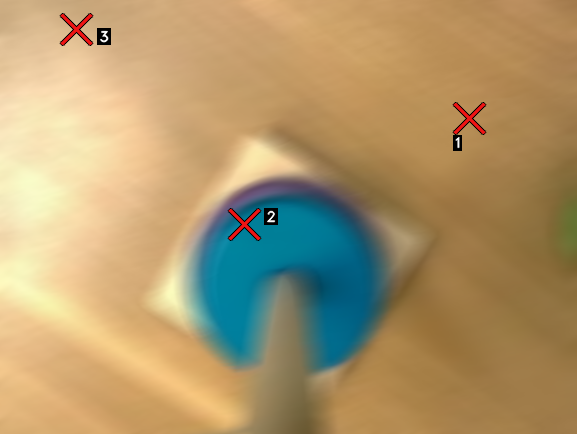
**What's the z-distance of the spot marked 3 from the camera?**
Close to 10.0 inches.

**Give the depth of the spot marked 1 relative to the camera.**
It's roughly 10.3 inches from the lens.

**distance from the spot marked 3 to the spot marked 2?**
I'd say 4.8 inches.

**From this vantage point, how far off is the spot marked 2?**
It's 8.1 inches away.

